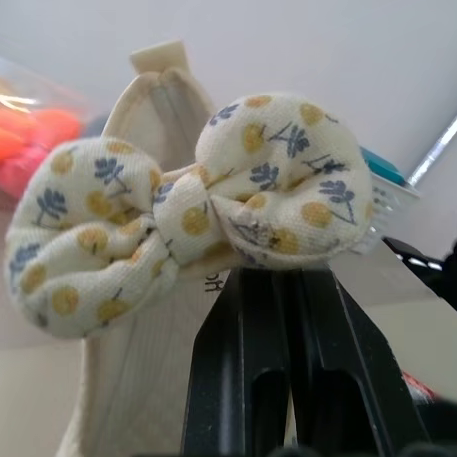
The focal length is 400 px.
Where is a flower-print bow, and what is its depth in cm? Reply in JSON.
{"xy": [107, 229], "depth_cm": 7.0}
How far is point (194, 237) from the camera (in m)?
0.070
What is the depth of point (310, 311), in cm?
6.6
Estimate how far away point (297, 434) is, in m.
0.065
